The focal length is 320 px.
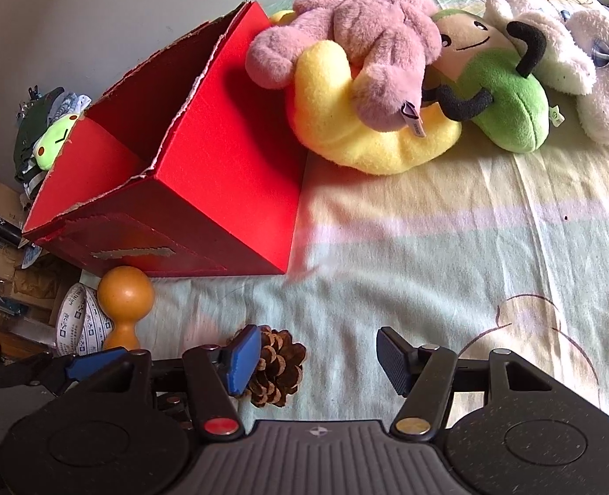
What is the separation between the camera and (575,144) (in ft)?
0.564

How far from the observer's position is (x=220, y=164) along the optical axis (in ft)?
0.602

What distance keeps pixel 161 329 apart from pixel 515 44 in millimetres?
377

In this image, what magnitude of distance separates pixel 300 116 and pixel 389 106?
2.19 inches

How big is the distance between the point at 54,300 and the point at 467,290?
1504 millimetres

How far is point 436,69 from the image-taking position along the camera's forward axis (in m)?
0.194

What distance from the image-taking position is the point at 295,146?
26.6cm

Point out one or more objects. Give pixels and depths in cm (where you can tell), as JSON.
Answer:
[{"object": "torn red cardboard box", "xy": [215, 195], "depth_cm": 17.9}, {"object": "brown pine cone", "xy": [278, 368], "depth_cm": 17.2}, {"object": "white printed tape roll", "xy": [79, 322]}]

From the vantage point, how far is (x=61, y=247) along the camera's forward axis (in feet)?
0.893

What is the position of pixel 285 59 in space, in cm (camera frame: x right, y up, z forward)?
(-1.2, 10.3, 15.9)

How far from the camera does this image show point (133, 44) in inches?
24.89

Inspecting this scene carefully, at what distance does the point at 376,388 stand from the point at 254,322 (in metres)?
0.102

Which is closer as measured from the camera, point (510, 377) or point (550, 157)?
point (510, 377)

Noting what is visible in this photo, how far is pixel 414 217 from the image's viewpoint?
0.700 ft

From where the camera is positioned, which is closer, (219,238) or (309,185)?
(219,238)

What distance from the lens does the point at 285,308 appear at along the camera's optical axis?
0.231 m

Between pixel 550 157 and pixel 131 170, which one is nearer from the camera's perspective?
pixel 550 157

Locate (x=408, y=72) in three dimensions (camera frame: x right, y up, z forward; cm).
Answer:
(5.6, 9.7, 15.6)
